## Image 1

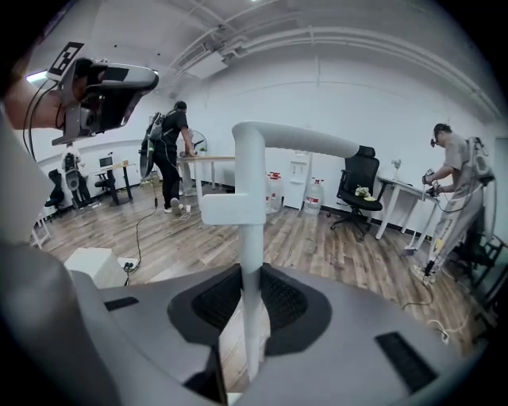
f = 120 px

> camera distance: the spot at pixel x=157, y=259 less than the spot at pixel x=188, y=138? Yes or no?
yes
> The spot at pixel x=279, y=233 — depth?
about 4 feet
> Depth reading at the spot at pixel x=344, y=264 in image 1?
about 3 feet
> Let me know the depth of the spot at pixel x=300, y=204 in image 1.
about 6 feet
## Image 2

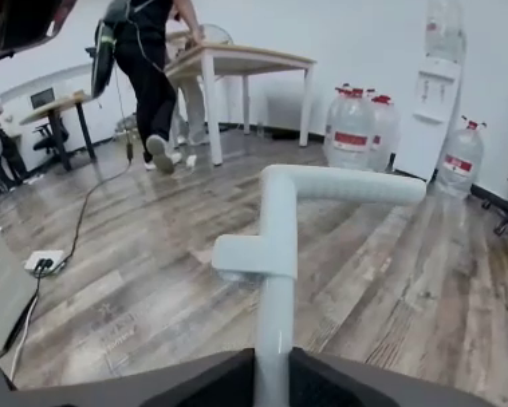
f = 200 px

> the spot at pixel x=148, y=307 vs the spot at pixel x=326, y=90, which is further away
the spot at pixel x=326, y=90
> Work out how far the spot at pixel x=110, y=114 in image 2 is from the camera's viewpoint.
about 11 feet
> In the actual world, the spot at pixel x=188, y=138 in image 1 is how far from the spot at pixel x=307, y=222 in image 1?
about 6 feet
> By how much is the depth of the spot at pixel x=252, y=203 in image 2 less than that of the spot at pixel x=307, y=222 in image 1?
2 feet
